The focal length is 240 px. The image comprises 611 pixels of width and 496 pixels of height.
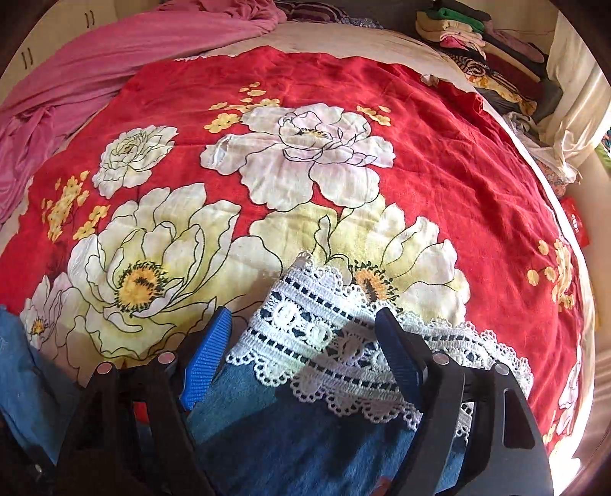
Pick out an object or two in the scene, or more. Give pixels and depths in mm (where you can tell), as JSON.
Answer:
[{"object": "bedspread", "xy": [458, 153], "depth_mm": 207}, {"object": "pink cloth", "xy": [96, 61]}]

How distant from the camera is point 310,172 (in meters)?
0.172

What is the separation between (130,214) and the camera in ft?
0.501

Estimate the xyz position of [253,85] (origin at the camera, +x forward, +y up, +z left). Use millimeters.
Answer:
(265, 232, 70)

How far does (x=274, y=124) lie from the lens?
20.0cm

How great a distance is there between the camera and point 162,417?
4.4 cm

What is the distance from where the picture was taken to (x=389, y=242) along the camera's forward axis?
15.2 cm

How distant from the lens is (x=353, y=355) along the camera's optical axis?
0.106 metres

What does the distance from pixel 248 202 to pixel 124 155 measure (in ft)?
0.559

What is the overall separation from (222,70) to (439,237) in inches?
16.77

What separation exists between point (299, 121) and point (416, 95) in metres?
0.213

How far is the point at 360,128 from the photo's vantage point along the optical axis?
0.209 m

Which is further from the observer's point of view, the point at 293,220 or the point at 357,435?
the point at 293,220

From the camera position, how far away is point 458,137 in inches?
8.50

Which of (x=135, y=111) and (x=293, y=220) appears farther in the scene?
(x=135, y=111)

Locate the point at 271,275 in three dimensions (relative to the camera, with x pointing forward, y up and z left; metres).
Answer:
(0.136, -0.015, 0.018)

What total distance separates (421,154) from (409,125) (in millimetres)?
56

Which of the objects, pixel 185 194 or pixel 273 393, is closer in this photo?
pixel 273 393
